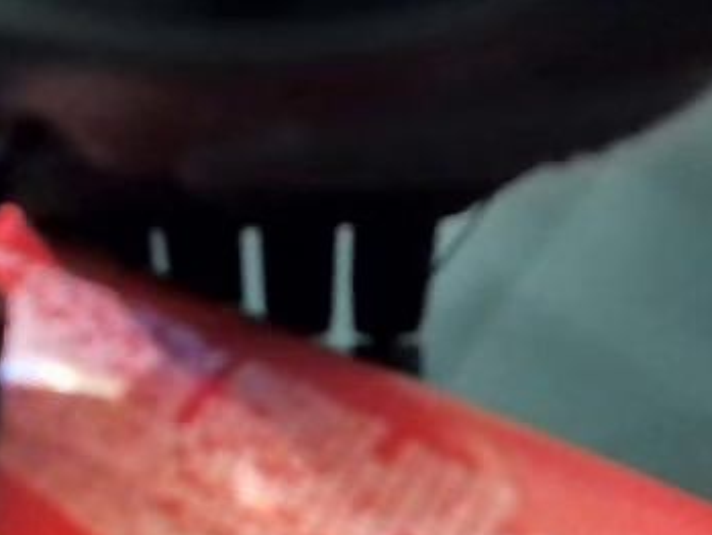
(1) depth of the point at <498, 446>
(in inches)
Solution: 3.3 inches
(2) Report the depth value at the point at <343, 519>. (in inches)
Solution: 3.0 inches
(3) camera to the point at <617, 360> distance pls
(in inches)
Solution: 12.4 inches
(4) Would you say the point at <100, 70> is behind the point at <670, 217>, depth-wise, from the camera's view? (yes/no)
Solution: No
